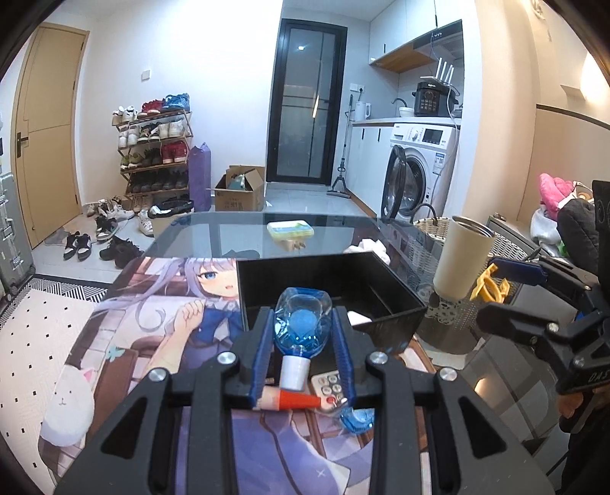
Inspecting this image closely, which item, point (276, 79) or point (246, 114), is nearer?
point (246, 114)

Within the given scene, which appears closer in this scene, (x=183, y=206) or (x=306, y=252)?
(x=306, y=252)

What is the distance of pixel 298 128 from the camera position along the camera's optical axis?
2.401 metres

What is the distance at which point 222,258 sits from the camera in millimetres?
392

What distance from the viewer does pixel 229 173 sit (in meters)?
1.694

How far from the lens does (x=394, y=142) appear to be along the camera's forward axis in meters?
1.328

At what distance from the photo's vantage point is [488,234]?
288 millimetres

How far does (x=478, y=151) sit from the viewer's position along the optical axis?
0.723 meters

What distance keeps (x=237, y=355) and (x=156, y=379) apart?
0.032m

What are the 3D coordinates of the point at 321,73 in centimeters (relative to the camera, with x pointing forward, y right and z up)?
(209.9, 21.0, 206.3)

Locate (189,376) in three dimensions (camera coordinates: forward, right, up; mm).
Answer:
(70, -42, -45)

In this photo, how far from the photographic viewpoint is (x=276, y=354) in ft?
0.565

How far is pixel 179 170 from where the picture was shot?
5.589 ft

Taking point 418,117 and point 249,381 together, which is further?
point 418,117

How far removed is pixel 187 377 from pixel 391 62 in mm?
2900

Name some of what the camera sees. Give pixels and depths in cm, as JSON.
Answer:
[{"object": "blue bottle", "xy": [301, 324], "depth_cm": 11.1}]

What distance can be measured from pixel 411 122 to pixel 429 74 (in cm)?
118.5

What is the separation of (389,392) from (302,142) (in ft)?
9.083
